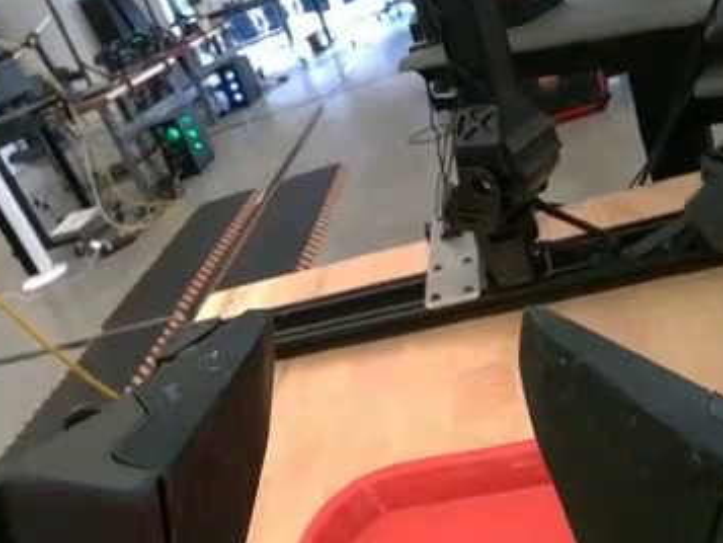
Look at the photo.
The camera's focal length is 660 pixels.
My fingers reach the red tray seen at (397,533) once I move 29 millimetres to the right, 258 millimetres down and 223 millimetres forward.
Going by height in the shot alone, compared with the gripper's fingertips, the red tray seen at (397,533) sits lower.
